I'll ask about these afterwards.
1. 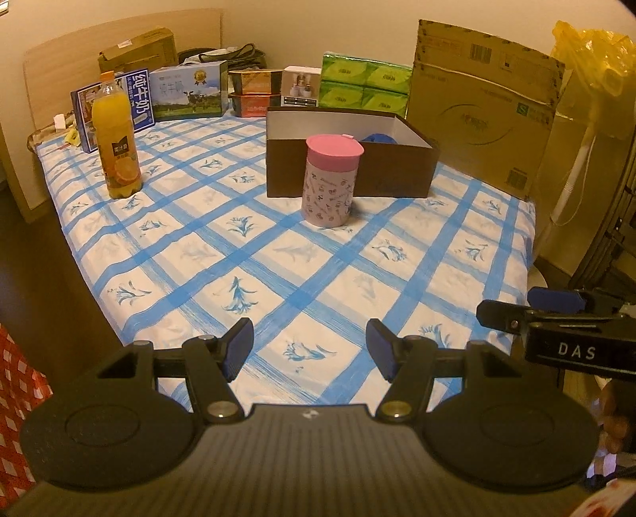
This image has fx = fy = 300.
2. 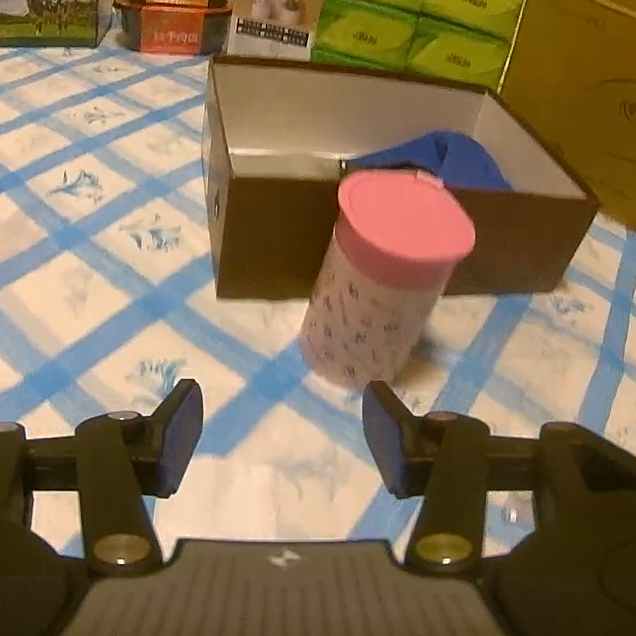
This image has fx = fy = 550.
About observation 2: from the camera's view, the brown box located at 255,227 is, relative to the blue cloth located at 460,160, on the left.
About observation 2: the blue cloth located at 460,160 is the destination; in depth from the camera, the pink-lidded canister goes farther
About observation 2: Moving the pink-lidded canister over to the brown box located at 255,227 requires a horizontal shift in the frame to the left.
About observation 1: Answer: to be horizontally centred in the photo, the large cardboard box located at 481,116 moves left.
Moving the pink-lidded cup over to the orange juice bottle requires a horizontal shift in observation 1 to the left.
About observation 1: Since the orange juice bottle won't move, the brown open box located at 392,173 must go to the left in the image to meet it.
